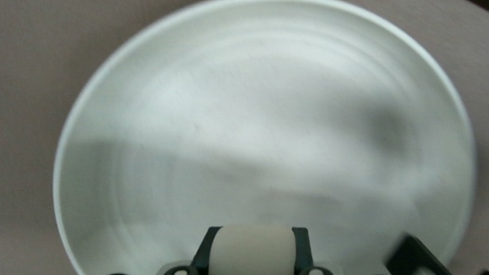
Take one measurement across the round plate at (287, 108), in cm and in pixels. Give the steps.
Physical size ~ 19.1 cm
Edges: (61, 139), (471, 135)
Apparent size = sqrt((471 - 61)**2 + (139 - 135)**2) = 410 px
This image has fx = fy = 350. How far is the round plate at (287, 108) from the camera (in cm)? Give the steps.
Distance = focal length * physical size / apparent size = 350 * 19.1 / 410 = 16.3 cm
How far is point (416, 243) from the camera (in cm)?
16.0
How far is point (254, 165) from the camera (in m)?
0.166
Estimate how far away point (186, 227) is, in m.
0.172
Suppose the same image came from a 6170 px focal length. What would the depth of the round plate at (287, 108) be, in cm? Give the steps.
Distance = focal length * physical size / apparent size = 6170 * 19.1 / 410 = 287.4 cm
